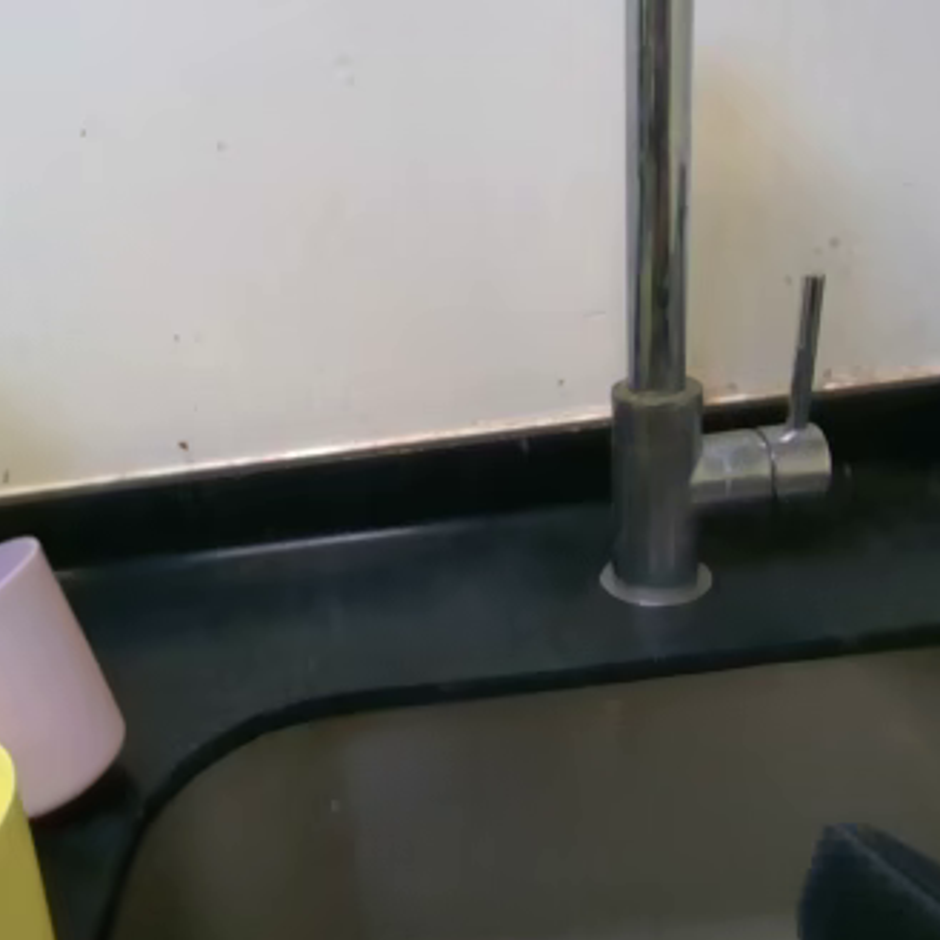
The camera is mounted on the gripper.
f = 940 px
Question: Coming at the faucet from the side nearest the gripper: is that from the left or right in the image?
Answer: Left

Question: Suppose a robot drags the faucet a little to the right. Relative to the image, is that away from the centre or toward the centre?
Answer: Away from the centre

